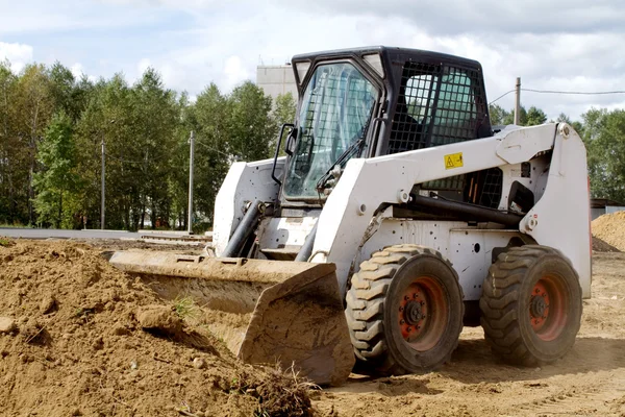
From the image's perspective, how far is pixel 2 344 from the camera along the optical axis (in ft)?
17.5

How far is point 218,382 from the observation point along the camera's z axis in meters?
5.36

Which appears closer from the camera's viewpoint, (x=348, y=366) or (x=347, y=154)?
(x=348, y=366)

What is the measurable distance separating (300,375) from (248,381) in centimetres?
132

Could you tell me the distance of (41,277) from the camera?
618 centimetres

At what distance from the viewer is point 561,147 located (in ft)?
32.0

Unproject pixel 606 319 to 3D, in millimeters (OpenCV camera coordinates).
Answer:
(4152, 1565, 12250)

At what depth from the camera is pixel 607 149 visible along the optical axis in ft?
255

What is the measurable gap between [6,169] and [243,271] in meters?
53.0

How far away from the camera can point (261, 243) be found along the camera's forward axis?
8.97m

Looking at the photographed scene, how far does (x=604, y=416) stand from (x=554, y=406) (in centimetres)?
44

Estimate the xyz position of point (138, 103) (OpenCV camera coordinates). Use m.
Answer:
(-12.04, -7.22, 59.91)

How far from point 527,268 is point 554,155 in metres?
1.68

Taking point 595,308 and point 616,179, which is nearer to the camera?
point 595,308

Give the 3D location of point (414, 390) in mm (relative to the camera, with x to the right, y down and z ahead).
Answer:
(818, 1465, 6996)

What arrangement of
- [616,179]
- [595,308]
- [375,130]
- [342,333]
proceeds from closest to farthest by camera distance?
[342,333], [375,130], [595,308], [616,179]

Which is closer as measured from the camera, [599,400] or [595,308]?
[599,400]

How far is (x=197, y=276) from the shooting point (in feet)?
24.7

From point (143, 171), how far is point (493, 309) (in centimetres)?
5248

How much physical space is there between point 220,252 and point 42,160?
4465 cm

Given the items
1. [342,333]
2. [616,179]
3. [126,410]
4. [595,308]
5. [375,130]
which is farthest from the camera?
[616,179]

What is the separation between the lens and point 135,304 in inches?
236

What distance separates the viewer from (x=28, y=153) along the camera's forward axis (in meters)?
56.2
